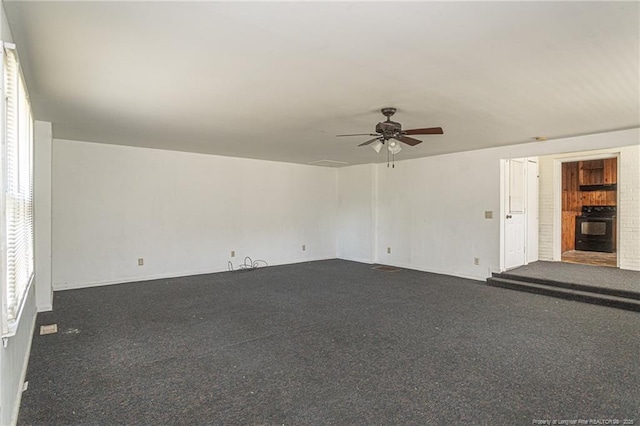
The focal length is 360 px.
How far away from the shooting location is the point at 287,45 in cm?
230

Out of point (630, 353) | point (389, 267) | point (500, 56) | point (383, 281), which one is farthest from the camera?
point (389, 267)

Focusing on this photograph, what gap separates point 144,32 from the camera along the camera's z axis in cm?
215

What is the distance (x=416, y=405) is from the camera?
2.32m

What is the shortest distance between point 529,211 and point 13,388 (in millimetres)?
7616

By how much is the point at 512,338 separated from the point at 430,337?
0.79 m

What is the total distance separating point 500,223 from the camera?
6.09 m

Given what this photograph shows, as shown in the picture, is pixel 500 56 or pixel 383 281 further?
pixel 383 281

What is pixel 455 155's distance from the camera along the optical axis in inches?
263

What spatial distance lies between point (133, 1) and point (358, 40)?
1268 mm

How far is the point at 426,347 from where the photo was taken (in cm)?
325

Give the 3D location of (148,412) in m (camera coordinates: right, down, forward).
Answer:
(-1.08, 1.25, 2.24)

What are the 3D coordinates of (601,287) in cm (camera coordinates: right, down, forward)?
(381, 101, 482)

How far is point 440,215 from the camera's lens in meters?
6.93

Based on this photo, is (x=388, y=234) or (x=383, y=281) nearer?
(x=383, y=281)

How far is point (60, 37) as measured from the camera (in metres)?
2.23

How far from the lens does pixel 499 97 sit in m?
3.39

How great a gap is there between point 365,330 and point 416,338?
519 millimetres

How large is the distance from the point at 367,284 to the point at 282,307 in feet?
6.04

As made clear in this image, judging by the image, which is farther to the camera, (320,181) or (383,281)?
(320,181)

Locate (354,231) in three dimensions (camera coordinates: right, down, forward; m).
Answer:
(0.83, 0.44, 8.56)

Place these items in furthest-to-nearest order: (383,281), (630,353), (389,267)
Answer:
1. (389,267)
2. (383,281)
3. (630,353)

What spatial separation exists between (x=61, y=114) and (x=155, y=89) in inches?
67.8
